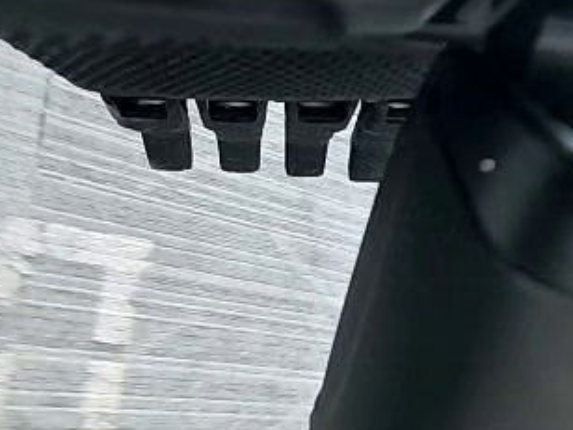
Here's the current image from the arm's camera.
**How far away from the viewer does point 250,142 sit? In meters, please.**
0.143 meters

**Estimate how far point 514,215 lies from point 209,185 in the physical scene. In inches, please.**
27.7 inches

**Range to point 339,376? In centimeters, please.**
6.4 centimeters

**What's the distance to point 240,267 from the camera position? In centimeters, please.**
73.6 centimeters

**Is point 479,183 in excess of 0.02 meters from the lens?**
yes

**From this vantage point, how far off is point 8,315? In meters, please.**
0.565 meters

